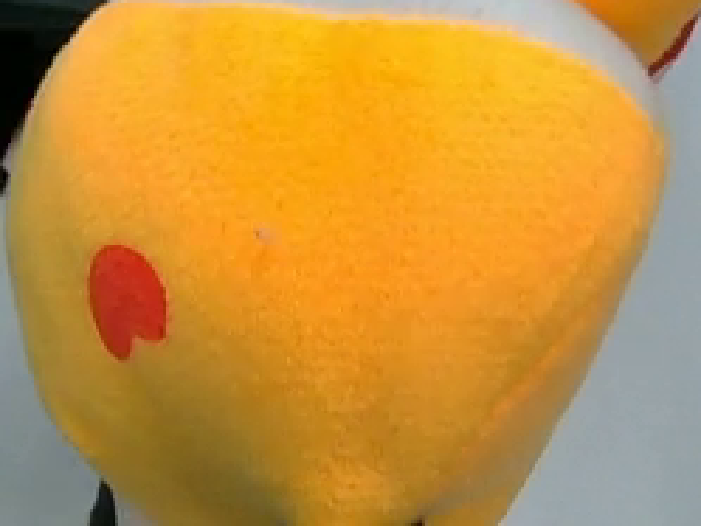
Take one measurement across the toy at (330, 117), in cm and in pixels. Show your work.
Physical span: about 7.5 cm
Opposite edges: (95, 17), (641, 250)
Span in the image = sqrt((641 - 95)^2 + (250 - 17)^2) = 594 px
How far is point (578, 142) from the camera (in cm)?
12.9
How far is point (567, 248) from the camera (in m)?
0.129
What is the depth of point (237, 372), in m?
0.127
